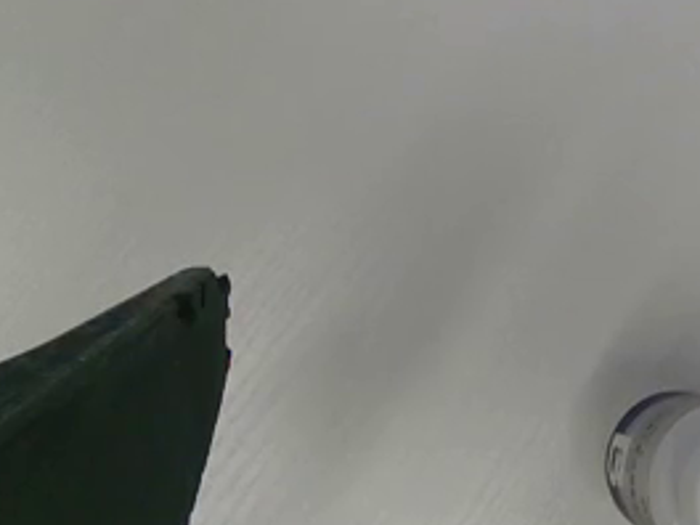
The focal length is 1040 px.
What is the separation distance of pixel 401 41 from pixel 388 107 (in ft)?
0.081

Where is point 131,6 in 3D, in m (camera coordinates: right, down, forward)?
(-0.074, -0.089, 0.370)

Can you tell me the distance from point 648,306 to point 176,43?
18.9cm

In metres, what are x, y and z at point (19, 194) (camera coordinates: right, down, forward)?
(-0.107, -0.023, 0.366)

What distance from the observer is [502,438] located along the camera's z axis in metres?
0.358

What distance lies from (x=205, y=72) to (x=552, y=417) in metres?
0.169

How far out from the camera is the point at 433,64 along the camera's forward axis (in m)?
0.367

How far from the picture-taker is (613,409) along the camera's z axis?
1.175 ft

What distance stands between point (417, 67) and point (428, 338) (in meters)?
0.095

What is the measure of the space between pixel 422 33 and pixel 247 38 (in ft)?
0.200

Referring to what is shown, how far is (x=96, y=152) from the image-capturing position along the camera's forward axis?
14.45 inches

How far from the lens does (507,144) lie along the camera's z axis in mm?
365

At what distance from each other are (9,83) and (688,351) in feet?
0.822

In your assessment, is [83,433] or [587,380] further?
[587,380]

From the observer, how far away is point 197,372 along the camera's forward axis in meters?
0.145

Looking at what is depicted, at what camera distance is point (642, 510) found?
309 millimetres

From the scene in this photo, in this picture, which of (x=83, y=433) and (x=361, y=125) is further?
(x=361, y=125)

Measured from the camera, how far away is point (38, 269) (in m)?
0.365

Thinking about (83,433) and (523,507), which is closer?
(83,433)

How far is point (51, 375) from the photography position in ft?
0.367

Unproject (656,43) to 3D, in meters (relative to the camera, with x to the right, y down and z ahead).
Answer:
(0.112, -0.080, 0.367)
